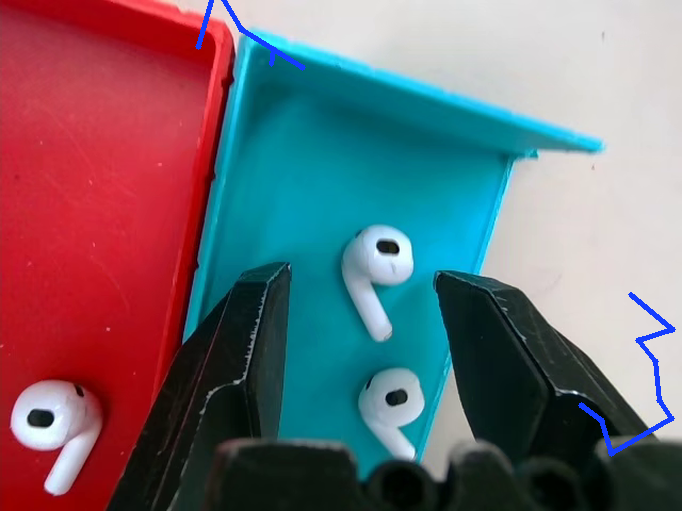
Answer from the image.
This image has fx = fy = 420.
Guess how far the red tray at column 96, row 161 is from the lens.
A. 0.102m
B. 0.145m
A.
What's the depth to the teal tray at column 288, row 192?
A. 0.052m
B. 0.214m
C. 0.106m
C.
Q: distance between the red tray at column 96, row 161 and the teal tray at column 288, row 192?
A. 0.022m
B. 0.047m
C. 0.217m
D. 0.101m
B.
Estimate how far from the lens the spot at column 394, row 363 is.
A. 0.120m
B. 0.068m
A.
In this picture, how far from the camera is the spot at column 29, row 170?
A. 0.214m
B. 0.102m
B.
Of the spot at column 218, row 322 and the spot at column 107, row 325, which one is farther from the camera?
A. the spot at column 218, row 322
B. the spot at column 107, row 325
B.
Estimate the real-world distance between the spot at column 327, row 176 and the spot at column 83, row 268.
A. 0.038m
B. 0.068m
B.
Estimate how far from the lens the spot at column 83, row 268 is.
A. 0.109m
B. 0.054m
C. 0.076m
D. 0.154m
A.
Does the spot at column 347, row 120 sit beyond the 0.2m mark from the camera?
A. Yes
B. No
B.
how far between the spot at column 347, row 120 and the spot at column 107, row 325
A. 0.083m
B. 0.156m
A.
